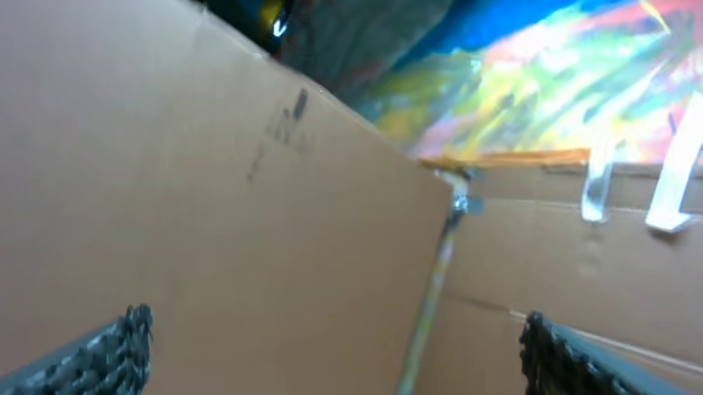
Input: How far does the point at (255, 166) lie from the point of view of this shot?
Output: 0.745 m
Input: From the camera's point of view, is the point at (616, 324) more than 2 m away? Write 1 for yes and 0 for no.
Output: 0
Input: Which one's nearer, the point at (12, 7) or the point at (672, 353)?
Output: the point at (12, 7)
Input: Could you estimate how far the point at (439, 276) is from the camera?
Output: 1.132 m
